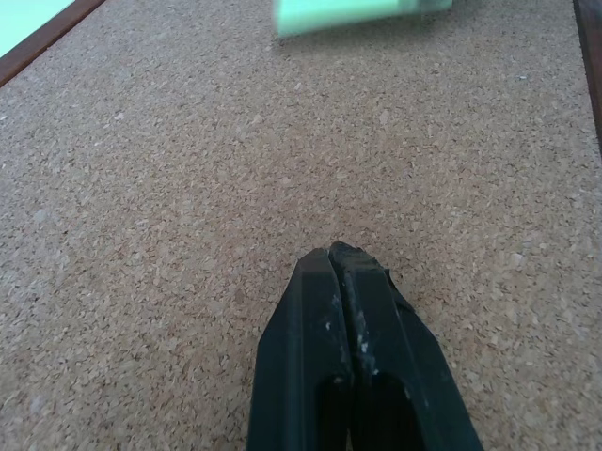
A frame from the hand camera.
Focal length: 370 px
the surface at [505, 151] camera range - 12.3 centimetres
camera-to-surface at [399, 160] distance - 12.6 centimetres
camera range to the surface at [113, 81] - 17.5 centimetres
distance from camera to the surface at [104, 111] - 16.2 centimetres
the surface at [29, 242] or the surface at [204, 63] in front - the surface at [29, 242]
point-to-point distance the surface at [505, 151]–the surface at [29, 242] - 16.4 centimetres
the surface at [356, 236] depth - 11.1 centimetres
